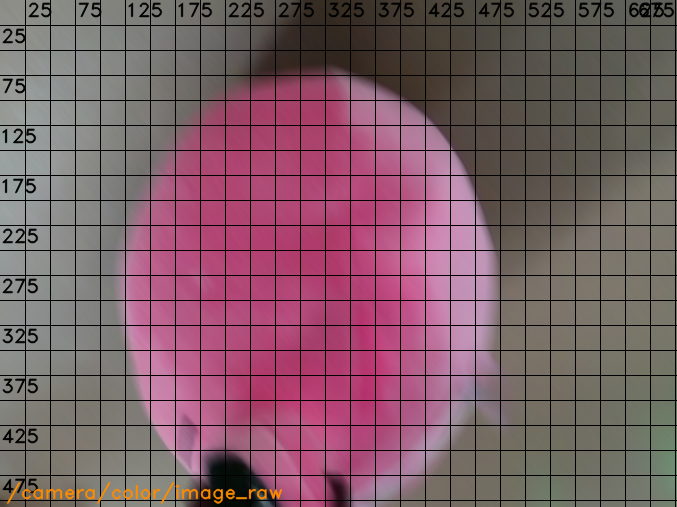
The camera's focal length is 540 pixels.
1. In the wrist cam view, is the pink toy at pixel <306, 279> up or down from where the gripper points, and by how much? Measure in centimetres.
up: 7
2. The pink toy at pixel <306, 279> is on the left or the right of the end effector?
right
